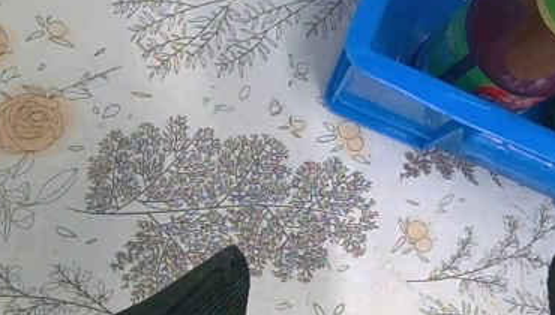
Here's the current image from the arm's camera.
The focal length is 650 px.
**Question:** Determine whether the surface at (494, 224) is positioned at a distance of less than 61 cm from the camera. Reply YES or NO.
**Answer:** YES

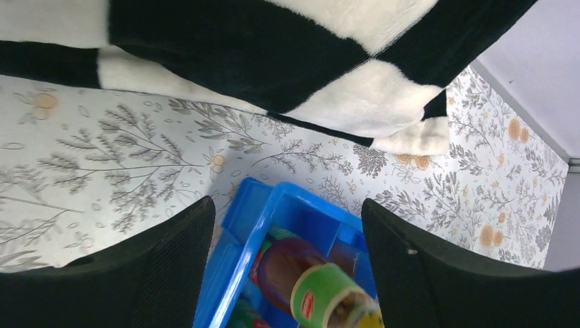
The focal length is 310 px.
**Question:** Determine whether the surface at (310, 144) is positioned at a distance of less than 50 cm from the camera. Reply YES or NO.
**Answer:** YES

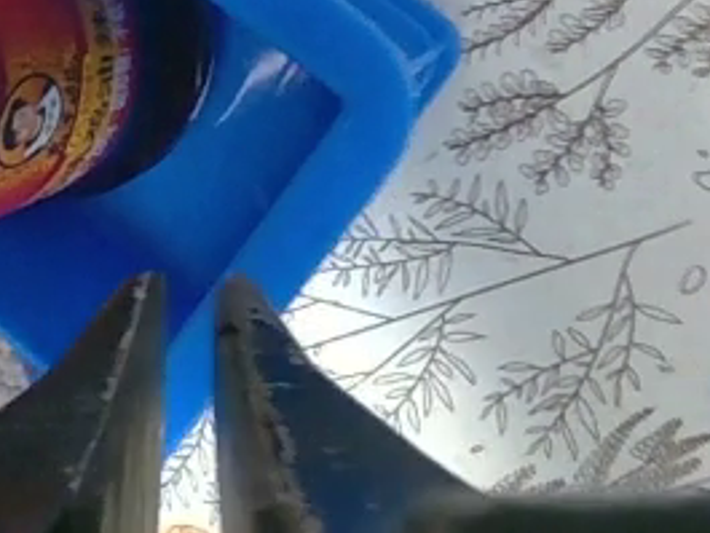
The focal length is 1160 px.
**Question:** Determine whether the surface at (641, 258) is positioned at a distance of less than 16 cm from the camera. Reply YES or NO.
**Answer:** NO

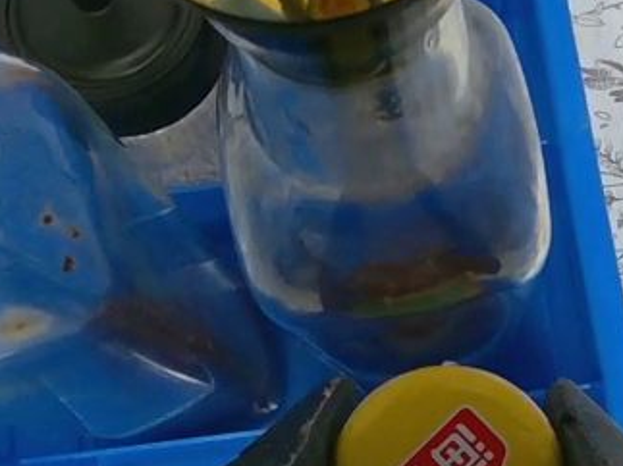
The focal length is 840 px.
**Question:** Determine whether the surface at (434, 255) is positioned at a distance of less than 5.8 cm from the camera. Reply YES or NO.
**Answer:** NO

